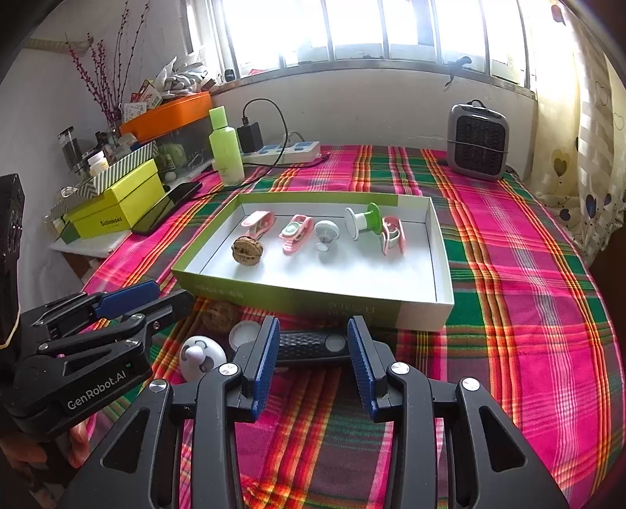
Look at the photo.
the spot at pixel <470, 320> depth from viewpoint	16 centimetres
which nearer the spot at pixel <241, 103> or the spot at pixel <270, 166>	the spot at pixel <270, 166>
lens-to-spot at pixel <288, 188> distance	37 centimetres
the spot at pixel <463, 334>/the spot at pixel <278, 425> farther from lens	the spot at pixel <463, 334>
